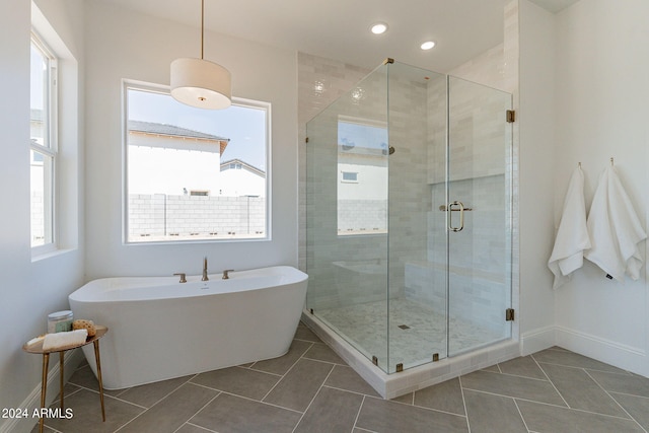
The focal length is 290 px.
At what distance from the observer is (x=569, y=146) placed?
2.51 metres

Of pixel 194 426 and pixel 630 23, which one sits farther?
pixel 630 23

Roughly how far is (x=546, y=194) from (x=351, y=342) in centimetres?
215

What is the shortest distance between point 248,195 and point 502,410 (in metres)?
2.75

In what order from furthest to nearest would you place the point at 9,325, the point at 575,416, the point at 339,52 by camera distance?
the point at 339,52 > the point at 575,416 > the point at 9,325

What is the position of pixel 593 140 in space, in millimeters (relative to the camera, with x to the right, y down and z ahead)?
(2189, -618, 2350)

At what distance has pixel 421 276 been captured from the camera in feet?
9.29

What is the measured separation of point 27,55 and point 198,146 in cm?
142

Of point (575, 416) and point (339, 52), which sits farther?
point (339, 52)

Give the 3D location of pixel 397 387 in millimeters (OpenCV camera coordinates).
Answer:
(466, 1102, 1857)

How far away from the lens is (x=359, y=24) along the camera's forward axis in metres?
2.74

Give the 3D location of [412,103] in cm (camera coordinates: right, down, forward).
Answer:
(81, -104, 268)

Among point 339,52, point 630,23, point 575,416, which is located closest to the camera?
point 575,416

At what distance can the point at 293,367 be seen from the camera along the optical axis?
2.24m

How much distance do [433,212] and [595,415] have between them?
64.5 inches

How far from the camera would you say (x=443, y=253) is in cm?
262

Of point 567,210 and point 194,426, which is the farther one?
point 567,210

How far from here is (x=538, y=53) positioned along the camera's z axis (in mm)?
2508

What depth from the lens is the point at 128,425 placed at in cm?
161

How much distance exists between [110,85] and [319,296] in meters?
2.80

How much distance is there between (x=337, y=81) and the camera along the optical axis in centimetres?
344

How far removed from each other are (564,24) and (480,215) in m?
1.80

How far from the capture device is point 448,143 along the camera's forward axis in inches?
105
